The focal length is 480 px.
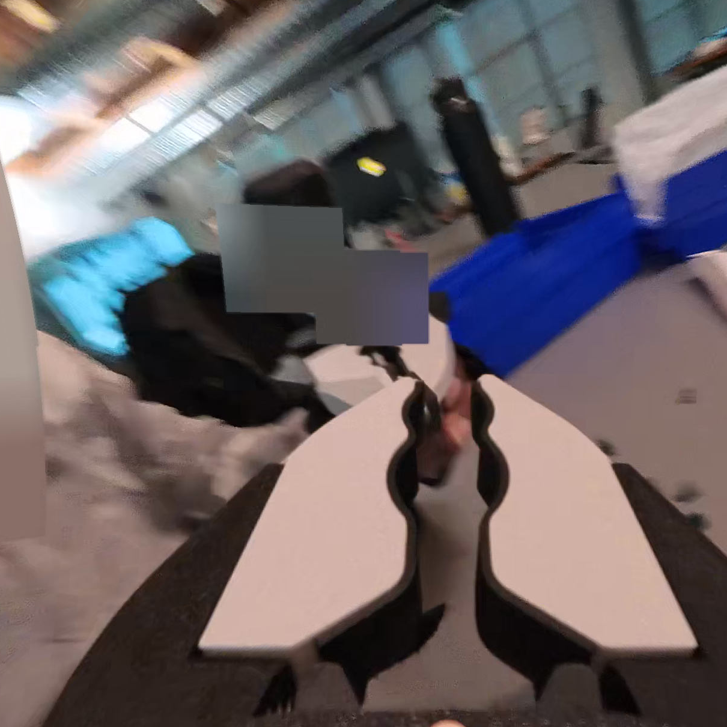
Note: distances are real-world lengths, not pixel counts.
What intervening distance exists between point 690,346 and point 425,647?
32.7 centimetres

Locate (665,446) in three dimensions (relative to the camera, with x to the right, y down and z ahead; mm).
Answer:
(205, 56, 290)

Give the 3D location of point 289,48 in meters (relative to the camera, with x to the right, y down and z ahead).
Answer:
(-0.589, -2.926, 5.140)

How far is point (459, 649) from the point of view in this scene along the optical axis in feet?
0.79

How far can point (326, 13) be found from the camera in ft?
16.16

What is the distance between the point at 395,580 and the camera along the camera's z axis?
69 millimetres

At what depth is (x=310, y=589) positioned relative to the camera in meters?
0.07

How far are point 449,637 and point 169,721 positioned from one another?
239 millimetres

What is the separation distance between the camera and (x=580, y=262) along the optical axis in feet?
1.78

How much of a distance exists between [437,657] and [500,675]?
42 mm

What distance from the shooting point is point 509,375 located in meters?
0.52

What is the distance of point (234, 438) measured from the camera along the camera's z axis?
0.47m

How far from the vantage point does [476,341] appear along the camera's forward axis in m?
0.50

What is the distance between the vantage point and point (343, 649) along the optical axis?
0.209 ft

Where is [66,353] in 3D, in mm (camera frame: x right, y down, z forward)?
(-210, -2, 406)
